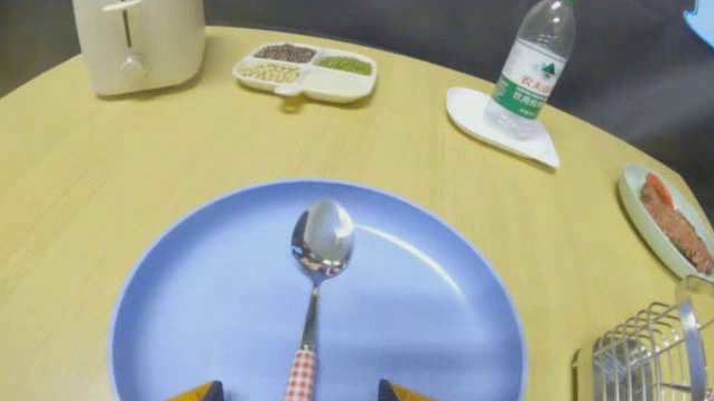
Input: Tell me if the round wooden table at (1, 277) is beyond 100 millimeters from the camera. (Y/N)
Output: Y.
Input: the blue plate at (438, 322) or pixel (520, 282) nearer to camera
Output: The blue plate at (438, 322).
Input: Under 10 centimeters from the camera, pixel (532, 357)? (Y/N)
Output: N.
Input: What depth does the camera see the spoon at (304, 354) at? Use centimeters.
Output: 15.3 centimeters.
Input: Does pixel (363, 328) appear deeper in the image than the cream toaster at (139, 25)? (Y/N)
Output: N.
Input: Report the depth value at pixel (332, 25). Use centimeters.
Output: 57.7 centimeters.
